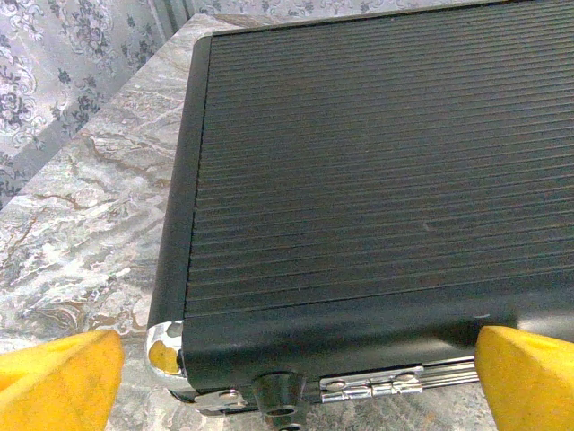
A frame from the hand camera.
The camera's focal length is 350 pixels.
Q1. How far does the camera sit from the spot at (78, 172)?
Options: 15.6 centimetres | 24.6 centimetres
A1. 24.6 centimetres

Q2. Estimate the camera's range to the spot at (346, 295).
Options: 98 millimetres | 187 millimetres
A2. 98 millimetres

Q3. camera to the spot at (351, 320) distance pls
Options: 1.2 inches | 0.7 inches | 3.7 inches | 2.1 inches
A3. 3.7 inches

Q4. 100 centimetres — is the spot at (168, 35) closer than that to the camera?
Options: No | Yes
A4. Yes

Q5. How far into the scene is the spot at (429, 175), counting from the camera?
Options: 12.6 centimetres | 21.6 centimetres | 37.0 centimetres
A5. 12.6 centimetres

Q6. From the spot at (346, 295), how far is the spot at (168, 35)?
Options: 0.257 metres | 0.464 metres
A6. 0.464 metres

